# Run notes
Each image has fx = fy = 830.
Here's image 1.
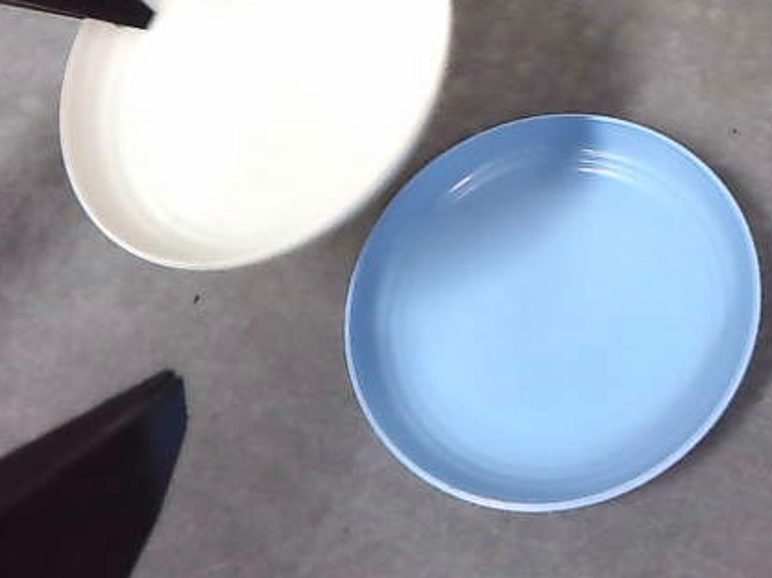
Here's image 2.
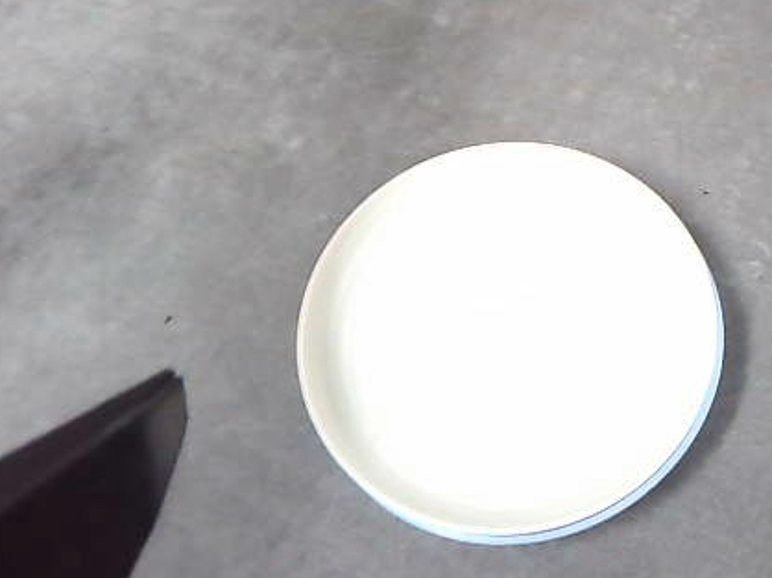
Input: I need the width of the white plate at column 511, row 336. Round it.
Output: About 20 cm across.
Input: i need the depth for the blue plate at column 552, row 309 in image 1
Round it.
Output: Its depth is about 41 cm.
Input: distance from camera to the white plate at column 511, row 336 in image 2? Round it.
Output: 42 cm, roughly.
